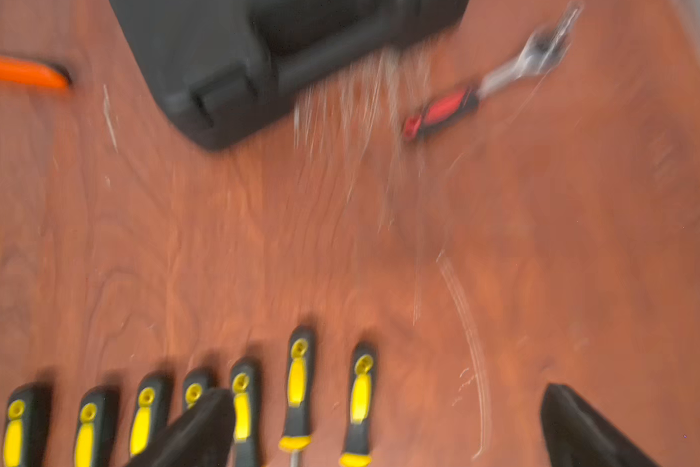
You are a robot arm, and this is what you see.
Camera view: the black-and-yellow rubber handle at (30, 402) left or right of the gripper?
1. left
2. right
1
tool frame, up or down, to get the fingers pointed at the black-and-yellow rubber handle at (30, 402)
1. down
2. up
1
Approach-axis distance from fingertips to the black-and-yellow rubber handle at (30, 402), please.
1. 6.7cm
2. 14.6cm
1
